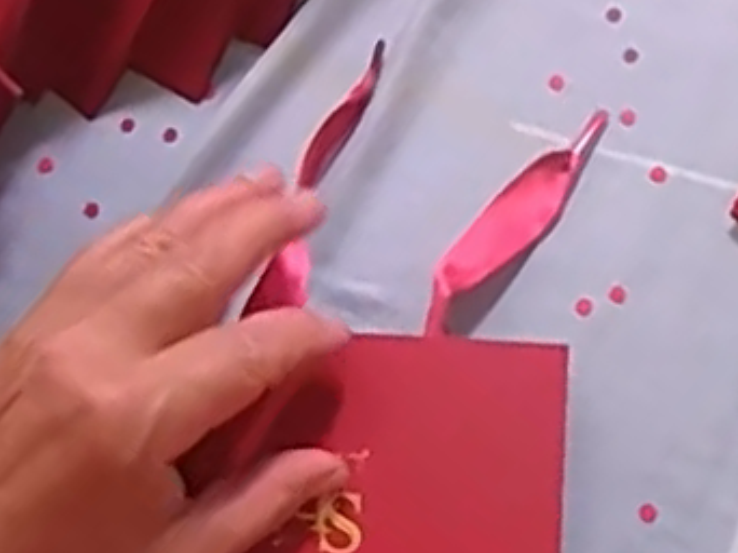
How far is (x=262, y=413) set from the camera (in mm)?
373

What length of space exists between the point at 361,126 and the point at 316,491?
0.433 feet

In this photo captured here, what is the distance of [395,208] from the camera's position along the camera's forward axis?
41.7 centimetres

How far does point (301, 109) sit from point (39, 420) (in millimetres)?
164

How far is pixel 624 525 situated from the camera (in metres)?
0.37

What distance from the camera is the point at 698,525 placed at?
370 mm

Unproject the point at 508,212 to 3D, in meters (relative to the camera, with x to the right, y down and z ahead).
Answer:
(0.045, -0.020, 0.413)

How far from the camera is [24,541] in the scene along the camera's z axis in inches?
12.51

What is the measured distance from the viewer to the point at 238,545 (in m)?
0.34

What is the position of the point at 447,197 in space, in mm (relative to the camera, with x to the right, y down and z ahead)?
(26, -26, 417)

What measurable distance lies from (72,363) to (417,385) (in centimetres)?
10.8

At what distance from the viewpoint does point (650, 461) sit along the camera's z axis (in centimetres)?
37.8

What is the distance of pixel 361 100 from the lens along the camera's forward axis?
42.6 cm

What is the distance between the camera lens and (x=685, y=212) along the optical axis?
41.0 cm

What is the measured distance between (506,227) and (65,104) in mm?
161

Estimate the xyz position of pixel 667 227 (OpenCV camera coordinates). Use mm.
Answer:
(95, -15, 409)

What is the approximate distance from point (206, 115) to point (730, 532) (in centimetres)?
21.5

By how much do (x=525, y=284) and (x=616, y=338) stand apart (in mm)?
33
